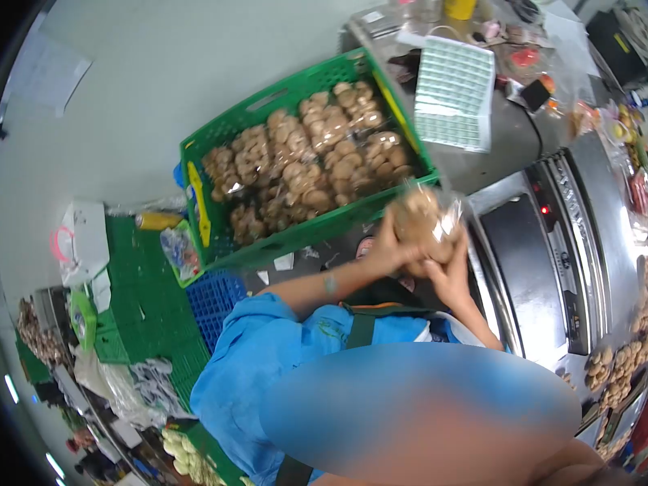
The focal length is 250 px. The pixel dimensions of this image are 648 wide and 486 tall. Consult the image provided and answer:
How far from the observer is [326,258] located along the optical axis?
148.0 cm

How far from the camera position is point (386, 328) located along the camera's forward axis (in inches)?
10.60

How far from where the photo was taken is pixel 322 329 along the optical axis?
0.800 ft

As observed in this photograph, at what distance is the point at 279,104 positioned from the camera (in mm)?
657

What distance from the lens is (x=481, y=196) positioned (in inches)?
16.89

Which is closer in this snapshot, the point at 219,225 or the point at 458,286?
the point at 458,286

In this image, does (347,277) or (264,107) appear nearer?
(347,277)

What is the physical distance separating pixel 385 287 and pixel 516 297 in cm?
31.0

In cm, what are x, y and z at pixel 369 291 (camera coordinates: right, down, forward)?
(10.2, 11.1, 54.9)

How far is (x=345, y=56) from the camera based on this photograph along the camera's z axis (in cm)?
50.6

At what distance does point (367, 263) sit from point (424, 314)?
0.394 feet

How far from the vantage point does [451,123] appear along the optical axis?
0.503 m

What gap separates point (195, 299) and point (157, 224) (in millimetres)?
598

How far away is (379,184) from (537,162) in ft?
1.221

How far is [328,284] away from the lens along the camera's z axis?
1.262 feet

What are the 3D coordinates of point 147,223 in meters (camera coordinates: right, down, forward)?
(-1.083, -0.107, 1.234)

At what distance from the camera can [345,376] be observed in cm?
18.4

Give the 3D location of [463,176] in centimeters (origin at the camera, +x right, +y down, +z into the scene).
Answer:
(33.7, -16.1, 52.2)

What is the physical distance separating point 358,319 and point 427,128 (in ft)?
1.536

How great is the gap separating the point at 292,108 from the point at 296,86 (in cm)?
9.5
